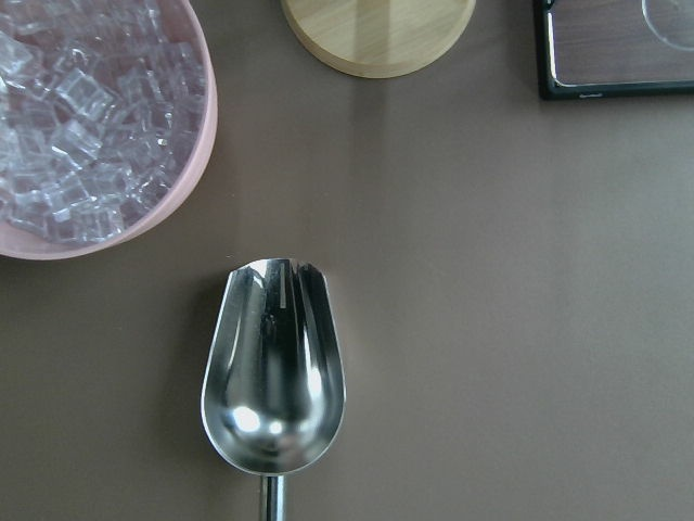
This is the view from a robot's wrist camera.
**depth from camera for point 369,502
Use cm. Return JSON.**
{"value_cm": 36.9}

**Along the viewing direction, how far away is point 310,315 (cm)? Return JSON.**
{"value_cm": 34.8}

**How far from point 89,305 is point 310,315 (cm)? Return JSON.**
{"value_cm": 17.4}

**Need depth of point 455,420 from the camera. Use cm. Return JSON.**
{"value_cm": 36.8}

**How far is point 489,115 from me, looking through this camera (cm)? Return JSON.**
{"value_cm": 37.2}

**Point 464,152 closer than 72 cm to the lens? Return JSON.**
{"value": true}

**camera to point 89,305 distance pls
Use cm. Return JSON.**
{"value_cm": 38.1}

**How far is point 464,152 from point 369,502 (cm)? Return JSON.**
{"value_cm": 26.8}

